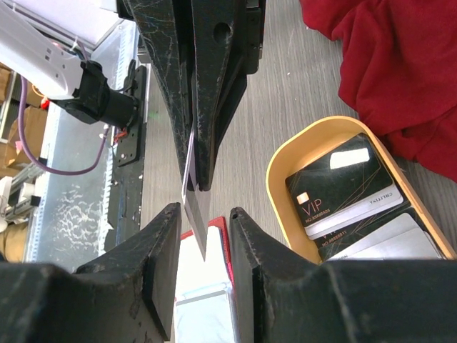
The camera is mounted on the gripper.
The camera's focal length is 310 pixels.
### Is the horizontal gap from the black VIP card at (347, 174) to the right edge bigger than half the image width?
No

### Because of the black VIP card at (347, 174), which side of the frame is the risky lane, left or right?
Right

